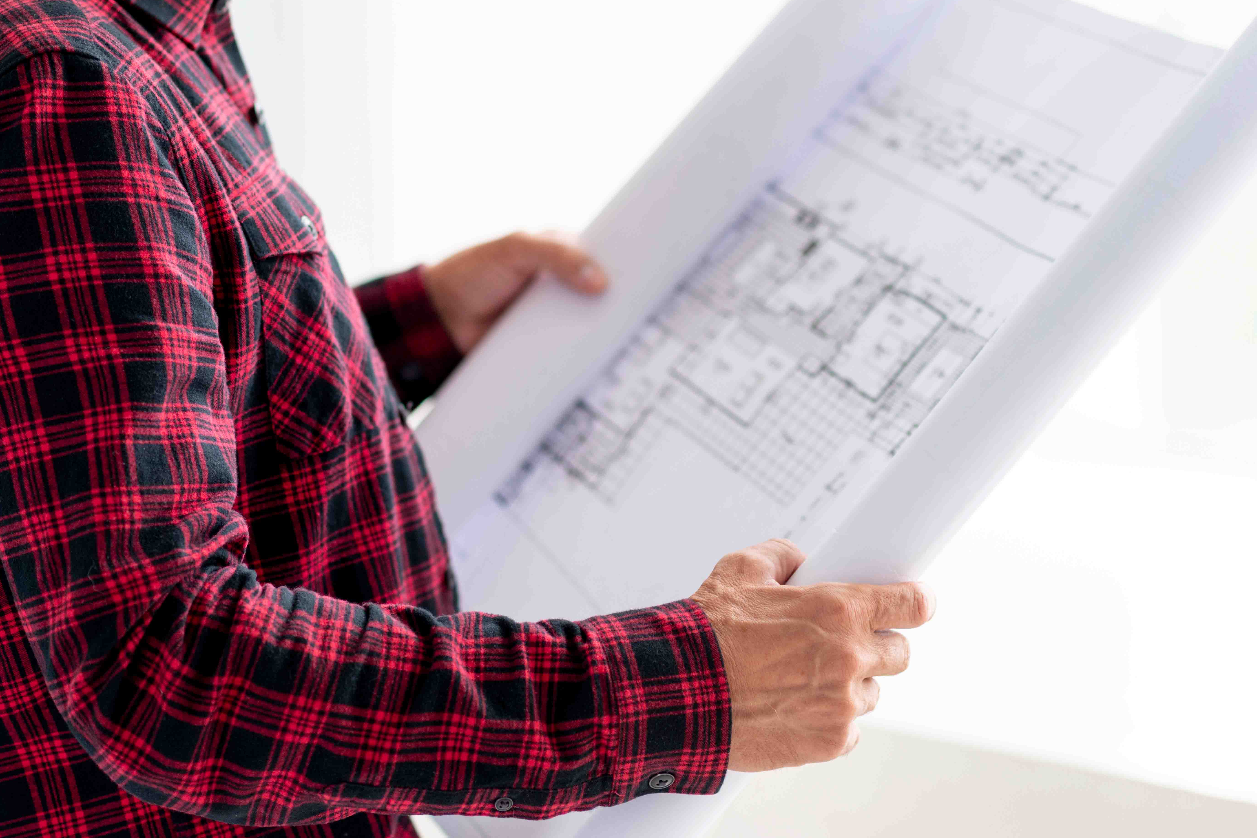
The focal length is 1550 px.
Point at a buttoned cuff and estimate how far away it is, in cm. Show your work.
Position in the image: (665, 700)
Edge pixels: (654, 608), (676, 793)
Size in pixels = √((676 - 654)² + (793 - 608)²) = 186 px
True size ≈ 8.6 cm
Distance from the camera = focal length × true size / size in pixels = 1550 × 8.6 / 186 = 71.7 cm
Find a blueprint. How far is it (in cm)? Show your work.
Position in the image: (831, 302)
Edge pixels: (468, 603), (1126, 27)
Size in pixels = √((1126 - 468)² + (603 - 27)²) = 874 px
True size ≈ 49.9 cm
Distance from the camera = focal length × true size / size in pixels = 1550 × 49.9 / 874 = 88.5 cm
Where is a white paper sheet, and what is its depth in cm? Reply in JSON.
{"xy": [687, 193], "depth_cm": 96.6}
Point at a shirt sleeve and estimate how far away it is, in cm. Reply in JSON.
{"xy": [170, 527], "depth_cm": 65.5}
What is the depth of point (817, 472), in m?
0.833
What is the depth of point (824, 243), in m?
0.915
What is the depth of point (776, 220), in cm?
95.1
